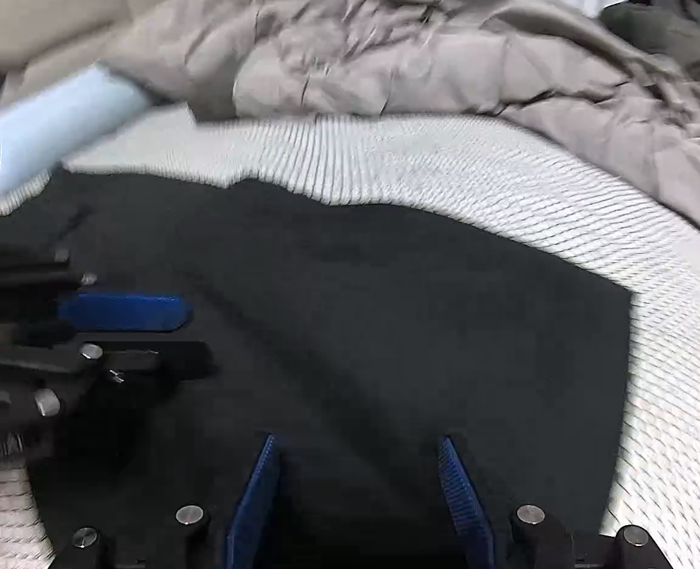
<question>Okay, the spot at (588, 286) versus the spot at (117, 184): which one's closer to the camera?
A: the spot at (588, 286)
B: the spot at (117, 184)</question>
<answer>A</answer>
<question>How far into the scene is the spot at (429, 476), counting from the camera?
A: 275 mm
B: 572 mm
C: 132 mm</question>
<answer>C</answer>
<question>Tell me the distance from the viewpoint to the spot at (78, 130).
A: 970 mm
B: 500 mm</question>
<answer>B</answer>
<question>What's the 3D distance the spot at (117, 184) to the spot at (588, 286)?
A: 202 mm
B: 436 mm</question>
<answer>B</answer>
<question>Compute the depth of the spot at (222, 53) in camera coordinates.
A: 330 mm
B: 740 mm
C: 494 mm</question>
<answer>C</answer>
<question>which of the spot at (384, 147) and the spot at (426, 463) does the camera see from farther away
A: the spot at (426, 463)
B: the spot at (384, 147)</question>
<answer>B</answer>
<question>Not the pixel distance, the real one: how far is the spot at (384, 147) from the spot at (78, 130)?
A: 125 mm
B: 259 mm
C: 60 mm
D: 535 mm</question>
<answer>D</answer>
